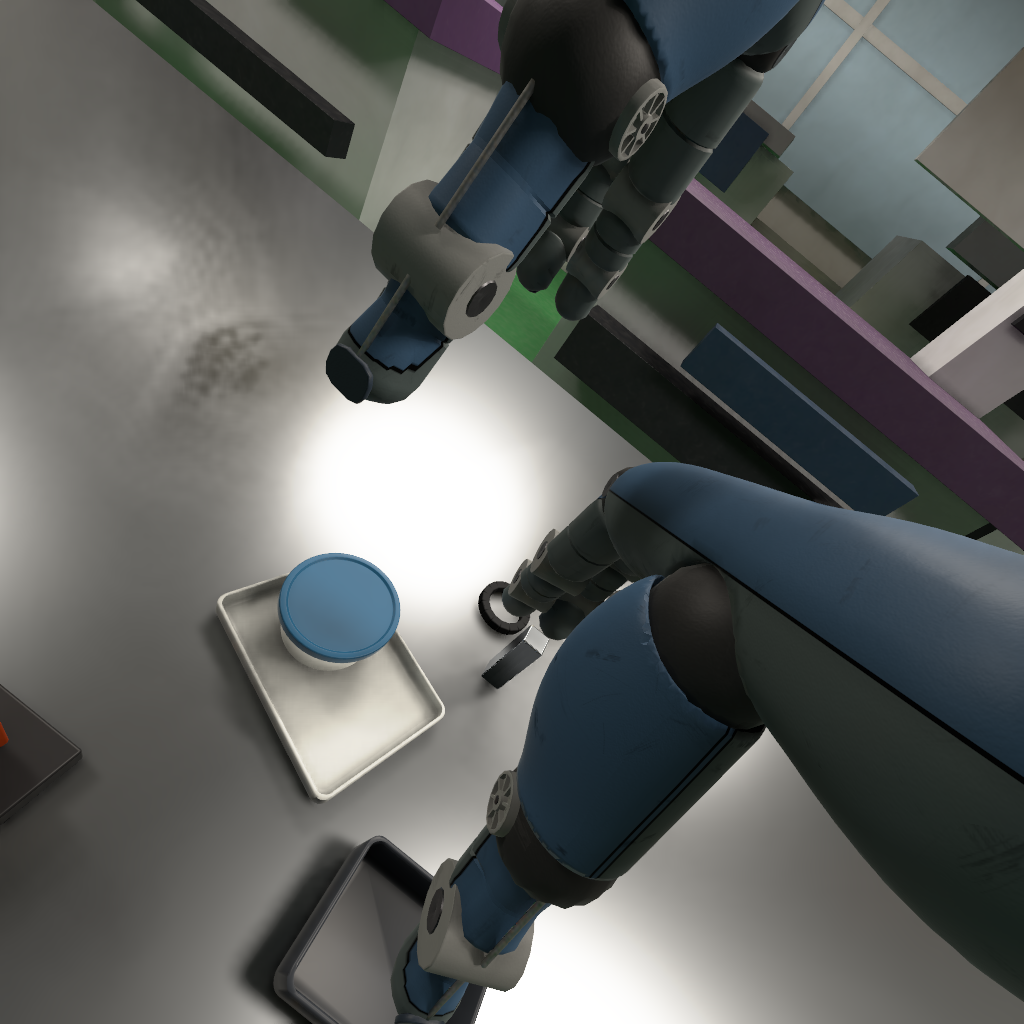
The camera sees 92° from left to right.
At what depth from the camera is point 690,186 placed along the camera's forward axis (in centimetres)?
192.8

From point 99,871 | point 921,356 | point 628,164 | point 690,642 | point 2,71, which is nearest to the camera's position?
point 690,642

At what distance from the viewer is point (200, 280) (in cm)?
67.6

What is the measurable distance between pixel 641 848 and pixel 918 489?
93.31 inches

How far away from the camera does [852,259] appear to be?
15.222ft

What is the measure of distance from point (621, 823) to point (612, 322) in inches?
80.46

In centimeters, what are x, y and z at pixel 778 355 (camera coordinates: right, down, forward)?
(101.8, -59.8, 187.0)

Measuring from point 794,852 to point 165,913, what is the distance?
0.647 metres

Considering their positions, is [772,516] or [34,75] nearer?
[772,516]

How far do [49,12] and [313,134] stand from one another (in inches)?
41.85

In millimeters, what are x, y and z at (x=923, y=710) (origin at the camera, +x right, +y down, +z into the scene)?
(54, 26, 65)

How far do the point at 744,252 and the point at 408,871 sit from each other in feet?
6.339

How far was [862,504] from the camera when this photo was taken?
1750mm

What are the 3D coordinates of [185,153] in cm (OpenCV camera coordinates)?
(-57.2, -62.8, 85.8)

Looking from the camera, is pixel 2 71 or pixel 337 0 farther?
pixel 337 0

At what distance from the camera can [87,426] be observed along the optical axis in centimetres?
46.7

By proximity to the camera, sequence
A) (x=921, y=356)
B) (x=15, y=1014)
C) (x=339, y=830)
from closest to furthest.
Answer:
(x=15, y=1014)
(x=339, y=830)
(x=921, y=356)

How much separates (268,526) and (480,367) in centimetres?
55.0

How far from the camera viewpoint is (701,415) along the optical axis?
6.157 feet

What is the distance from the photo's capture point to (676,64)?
0.110 m

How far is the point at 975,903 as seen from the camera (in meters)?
0.062

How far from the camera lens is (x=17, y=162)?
0.635 m

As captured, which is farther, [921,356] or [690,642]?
[921,356]
